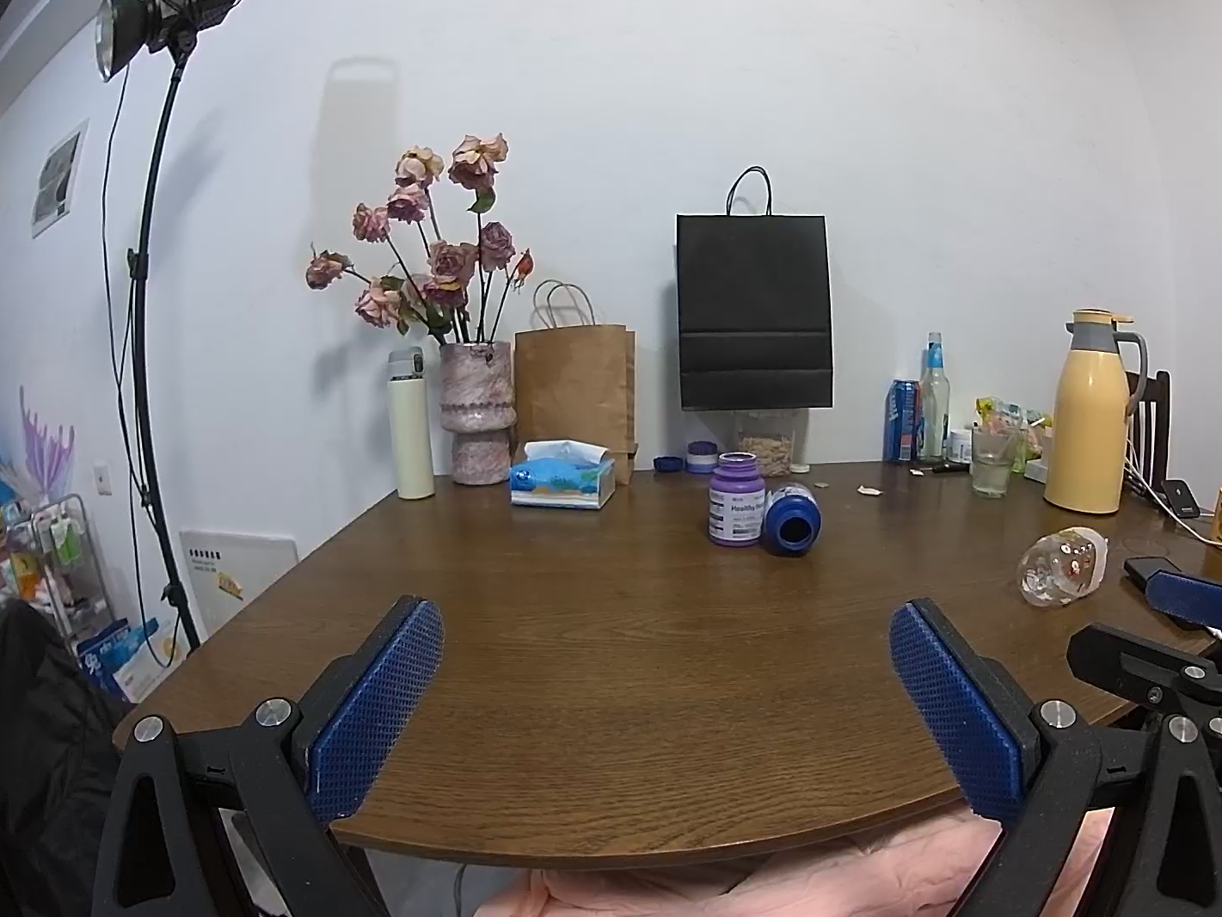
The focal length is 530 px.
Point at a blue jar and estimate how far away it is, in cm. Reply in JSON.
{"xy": [789, 509], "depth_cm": 55.2}
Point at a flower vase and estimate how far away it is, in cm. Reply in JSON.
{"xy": [475, 373], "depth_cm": 80.5}
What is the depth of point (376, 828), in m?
0.184
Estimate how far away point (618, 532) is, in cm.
63.9
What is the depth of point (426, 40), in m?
0.768
